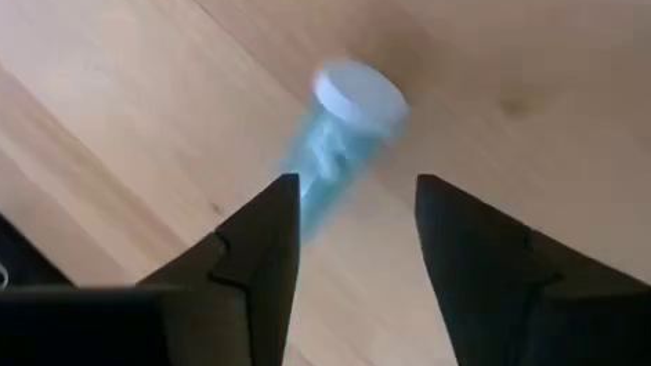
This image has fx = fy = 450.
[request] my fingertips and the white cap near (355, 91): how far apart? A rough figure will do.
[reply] Something like 4cm.
